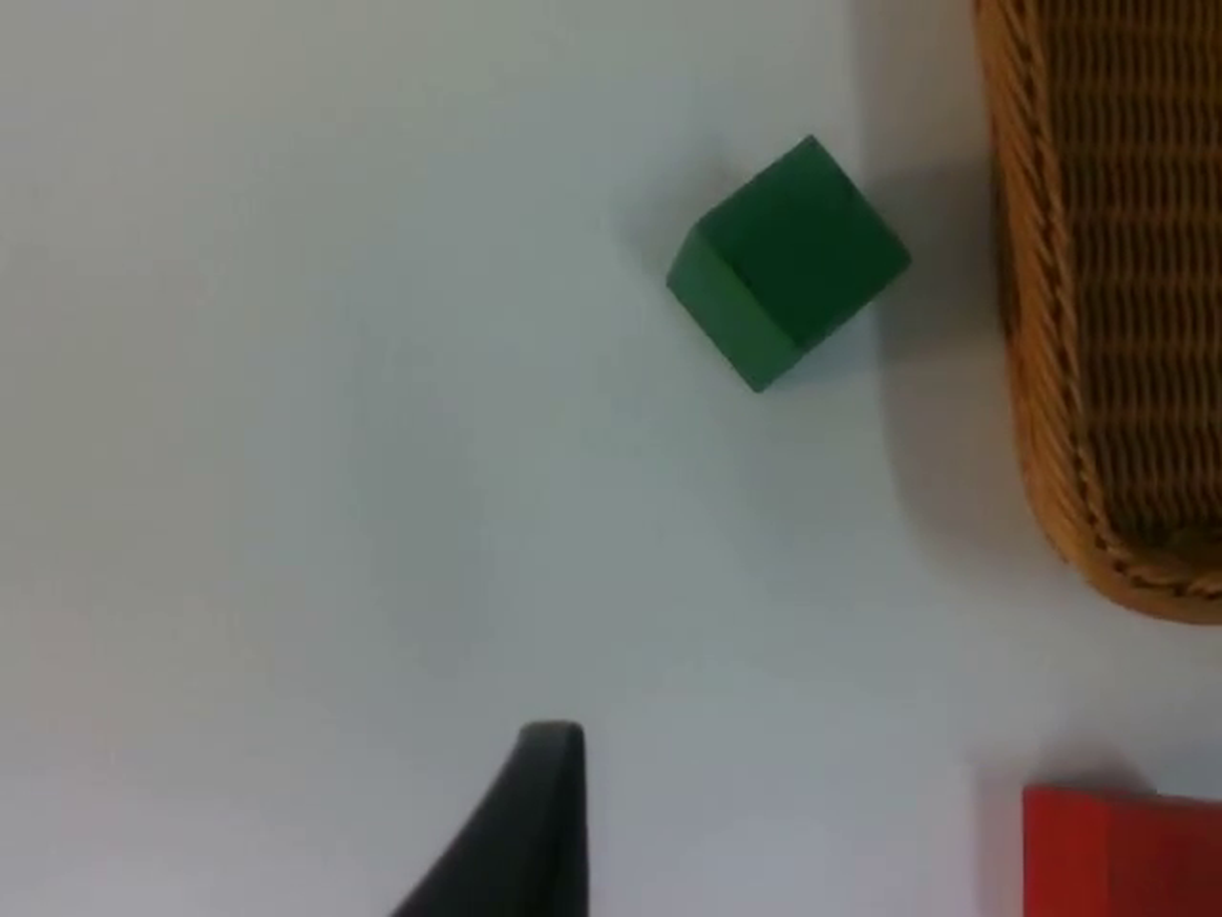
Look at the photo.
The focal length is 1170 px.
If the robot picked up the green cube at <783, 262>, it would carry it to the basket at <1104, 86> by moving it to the right in the frame.
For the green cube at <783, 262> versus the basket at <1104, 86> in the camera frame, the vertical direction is down.
